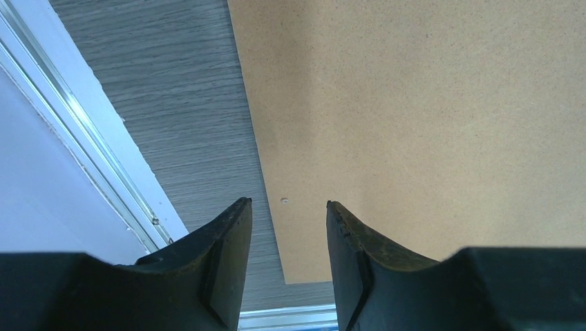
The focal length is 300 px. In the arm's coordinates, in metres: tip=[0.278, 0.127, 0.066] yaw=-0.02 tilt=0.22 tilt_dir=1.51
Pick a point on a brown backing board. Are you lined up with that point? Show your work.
Brown backing board: at (418, 96)
Spot straight below the gripper: (288, 147)
Gap right in the image ≈ 0.073 m
Gap up in the image ≈ 0.035 m
Image right, in the arm's axes = (cos(yaw), sin(yaw)) = (cos(-0.02), sin(-0.02)) = (1.000, -0.020)
Image up, in the arm's axes = (-sin(yaw), cos(yaw)) = (0.020, 1.000)
Move = gap right × image right + gap up × image up = 0.073 × (1.000, -0.020) + 0.035 × (0.020, 1.000) = (0.074, 0.034) m
Goal = tip + move = (0.278, 0.127) + (0.074, 0.034) = (0.352, 0.161) m
Length of the move = √(0.074² + 0.034²) = 0.081 m
Lined up (within 0.02 m)? 0.081 ≥ 0.02, so no
